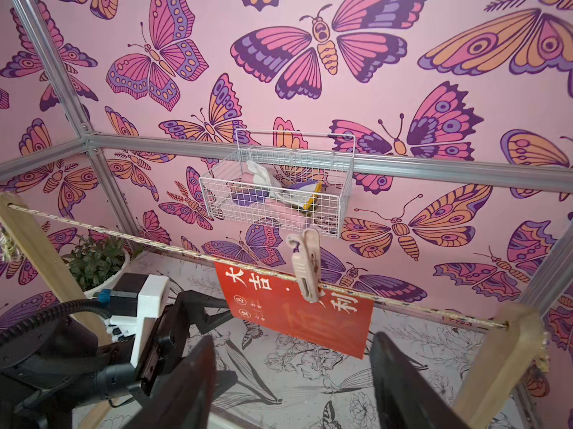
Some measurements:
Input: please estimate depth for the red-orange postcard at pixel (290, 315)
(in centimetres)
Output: 22.9 centimetres
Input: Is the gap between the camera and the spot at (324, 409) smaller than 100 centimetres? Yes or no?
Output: yes
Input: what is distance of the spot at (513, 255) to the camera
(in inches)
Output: 20.3 inches
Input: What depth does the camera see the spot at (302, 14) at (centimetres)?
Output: 42.6 centimetres
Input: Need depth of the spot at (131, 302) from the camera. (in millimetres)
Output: 243 millimetres
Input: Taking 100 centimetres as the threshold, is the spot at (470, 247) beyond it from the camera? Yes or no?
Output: no
